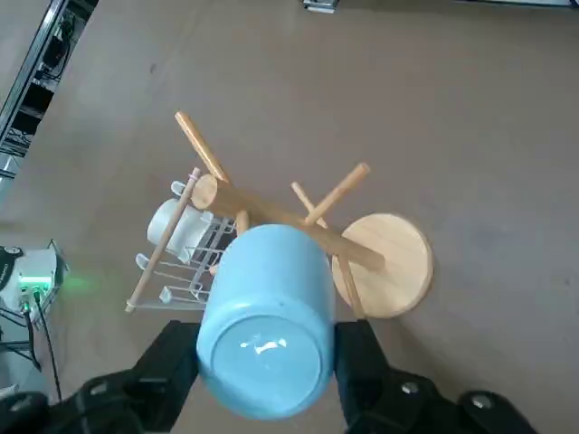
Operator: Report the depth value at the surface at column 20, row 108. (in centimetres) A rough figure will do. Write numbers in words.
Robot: Two hundred forty centimetres.
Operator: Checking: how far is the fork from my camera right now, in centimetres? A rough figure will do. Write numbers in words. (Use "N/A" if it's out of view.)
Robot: N/A
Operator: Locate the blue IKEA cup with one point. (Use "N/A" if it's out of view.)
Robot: column 267, row 321
